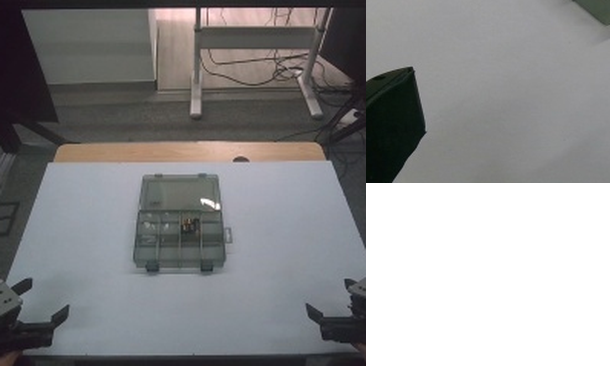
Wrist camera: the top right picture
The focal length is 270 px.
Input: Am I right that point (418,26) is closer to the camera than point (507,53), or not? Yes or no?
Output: No
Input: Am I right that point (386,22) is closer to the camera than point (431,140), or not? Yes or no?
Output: No
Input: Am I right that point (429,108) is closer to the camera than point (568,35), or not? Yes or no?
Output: Yes
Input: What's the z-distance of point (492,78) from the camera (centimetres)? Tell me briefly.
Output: It's roughly 22.2cm from the lens.
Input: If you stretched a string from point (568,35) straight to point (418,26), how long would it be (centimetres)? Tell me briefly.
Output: About 14.4cm.
